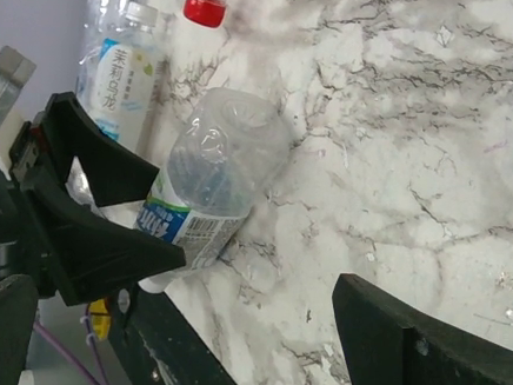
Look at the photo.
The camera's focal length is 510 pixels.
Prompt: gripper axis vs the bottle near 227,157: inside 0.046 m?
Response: No

